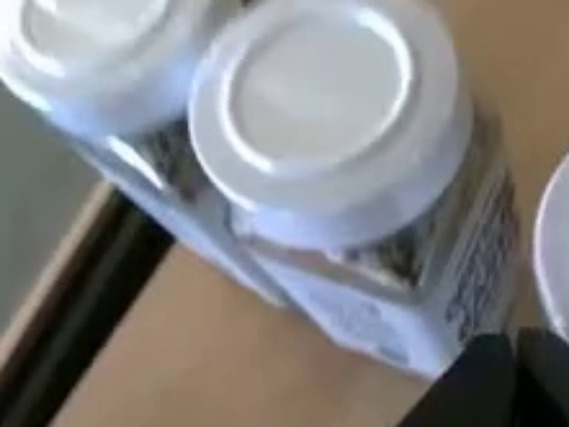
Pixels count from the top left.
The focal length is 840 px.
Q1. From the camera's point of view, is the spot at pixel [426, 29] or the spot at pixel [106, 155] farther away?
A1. The spot at pixel [106, 155].

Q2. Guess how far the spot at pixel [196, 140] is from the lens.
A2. 14 cm.

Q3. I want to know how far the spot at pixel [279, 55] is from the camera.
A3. 14 cm.

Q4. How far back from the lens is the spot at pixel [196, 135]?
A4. 14 cm.

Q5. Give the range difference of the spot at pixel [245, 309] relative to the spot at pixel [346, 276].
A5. 9 cm.

